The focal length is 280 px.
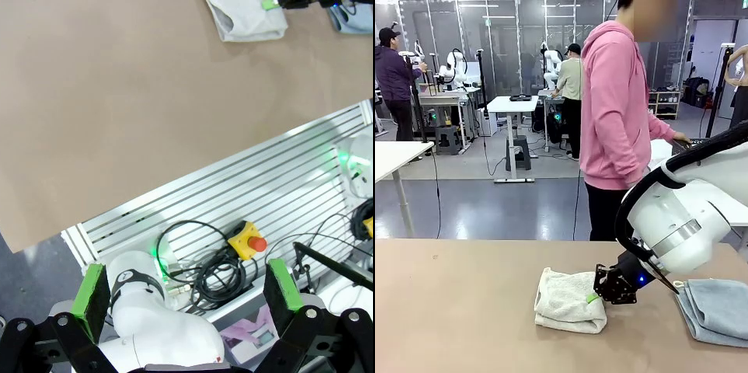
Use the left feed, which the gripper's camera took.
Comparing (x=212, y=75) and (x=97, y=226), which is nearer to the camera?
(x=212, y=75)

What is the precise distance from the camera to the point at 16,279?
1354 mm

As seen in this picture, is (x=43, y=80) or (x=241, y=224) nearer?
(x=43, y=80)

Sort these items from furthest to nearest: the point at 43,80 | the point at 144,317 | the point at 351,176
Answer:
the point at 351,176, the point at 43,80, the point at 144,317

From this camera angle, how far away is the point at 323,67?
2.006 feet

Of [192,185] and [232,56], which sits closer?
[232,56]

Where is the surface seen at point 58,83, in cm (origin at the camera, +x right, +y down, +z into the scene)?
(-25.3, -20.4, 49.3)

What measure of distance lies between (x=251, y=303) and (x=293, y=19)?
0.774 meters

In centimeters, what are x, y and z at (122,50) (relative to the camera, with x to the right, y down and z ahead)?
(-12.7, -27.1, 51.0)

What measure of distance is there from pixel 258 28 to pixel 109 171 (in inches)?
17.24

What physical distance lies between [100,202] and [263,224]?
47.2cm

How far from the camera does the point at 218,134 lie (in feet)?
1.900

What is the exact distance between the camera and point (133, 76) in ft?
1.718

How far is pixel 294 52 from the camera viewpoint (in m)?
0.589

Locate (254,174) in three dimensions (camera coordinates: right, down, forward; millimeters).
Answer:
(187, -33, 761)

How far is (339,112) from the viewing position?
79.6cm

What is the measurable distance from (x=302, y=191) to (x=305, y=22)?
485 millimetres

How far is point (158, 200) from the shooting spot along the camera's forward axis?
0.717 m

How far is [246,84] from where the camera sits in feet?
1.887

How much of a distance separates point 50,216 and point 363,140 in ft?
2.941

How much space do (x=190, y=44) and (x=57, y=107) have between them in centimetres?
29.9

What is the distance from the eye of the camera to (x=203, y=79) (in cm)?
55.4

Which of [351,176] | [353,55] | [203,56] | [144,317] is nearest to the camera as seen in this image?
[144,317]
